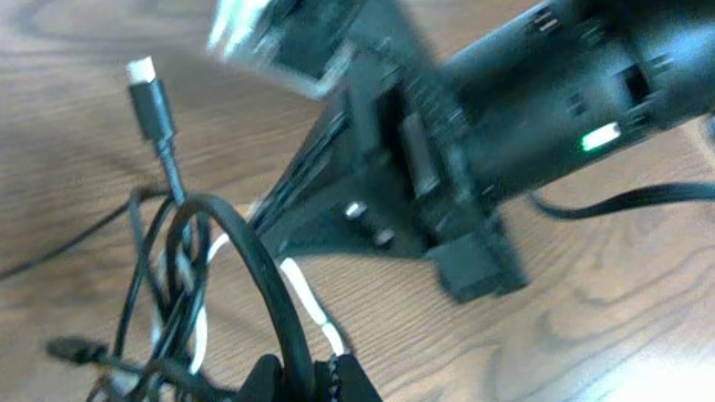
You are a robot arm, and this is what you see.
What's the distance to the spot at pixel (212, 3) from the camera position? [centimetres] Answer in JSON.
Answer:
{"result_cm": 49.9}
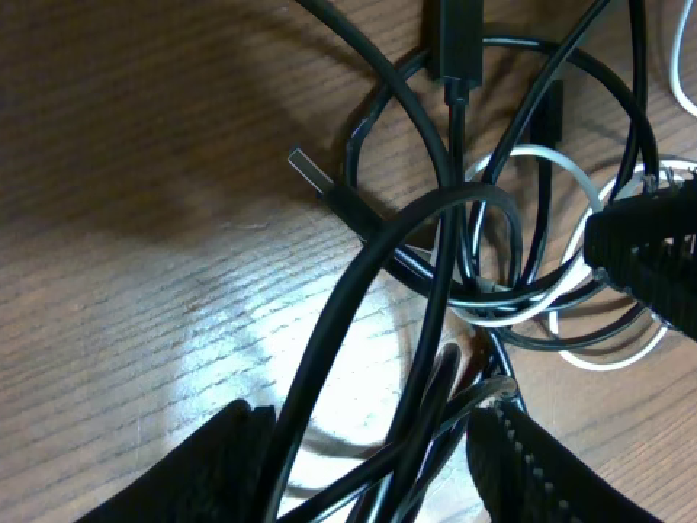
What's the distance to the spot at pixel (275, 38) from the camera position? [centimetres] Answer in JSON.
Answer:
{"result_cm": 13.3}
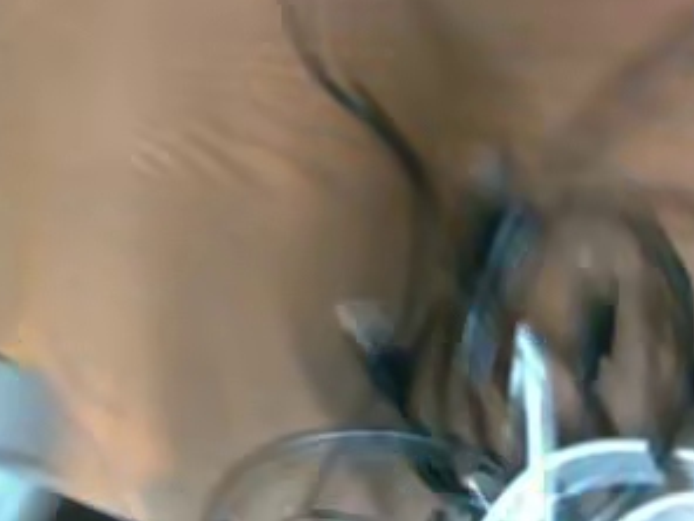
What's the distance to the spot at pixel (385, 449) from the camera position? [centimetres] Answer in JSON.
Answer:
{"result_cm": 27.6}
